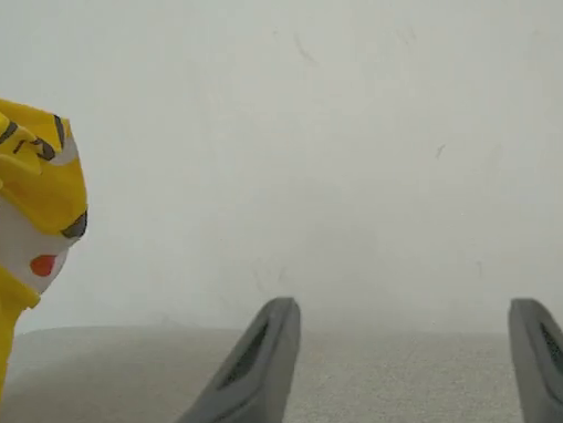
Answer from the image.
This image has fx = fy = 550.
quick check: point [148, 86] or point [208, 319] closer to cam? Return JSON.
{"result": "point [148, 86]"}
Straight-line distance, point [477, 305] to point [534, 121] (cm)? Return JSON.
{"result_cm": 20}
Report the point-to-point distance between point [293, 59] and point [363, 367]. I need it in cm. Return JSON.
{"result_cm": 29}
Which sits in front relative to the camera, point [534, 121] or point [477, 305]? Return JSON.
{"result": "point [534, 121]"}
